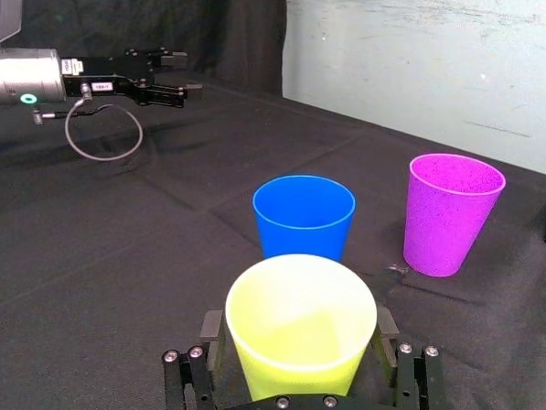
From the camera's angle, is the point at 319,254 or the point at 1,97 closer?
the point at 319,254

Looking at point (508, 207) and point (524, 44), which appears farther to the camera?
point (524, 44)

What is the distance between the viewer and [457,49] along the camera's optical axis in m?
0.68

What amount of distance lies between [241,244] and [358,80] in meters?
0.69

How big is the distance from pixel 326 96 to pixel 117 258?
0.80 metres

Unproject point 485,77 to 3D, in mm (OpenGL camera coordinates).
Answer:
(394, 237, -665)

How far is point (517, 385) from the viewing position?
206 mm

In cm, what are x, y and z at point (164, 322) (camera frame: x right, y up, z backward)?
(-7.5, -8.1, -24.7)

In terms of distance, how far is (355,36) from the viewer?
83.9 cm

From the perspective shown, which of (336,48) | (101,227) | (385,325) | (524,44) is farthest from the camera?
(336,48)

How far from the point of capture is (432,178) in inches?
11.42

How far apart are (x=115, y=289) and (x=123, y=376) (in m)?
0.08

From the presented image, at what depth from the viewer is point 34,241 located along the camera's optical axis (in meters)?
0.33

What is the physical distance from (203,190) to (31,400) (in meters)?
0.24

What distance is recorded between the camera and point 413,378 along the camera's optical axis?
0.14 m

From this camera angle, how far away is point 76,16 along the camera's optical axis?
73.0 cm

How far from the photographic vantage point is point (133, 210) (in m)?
0.37

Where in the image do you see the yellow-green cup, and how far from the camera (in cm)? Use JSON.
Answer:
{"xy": [300, 323], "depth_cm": 18.5}
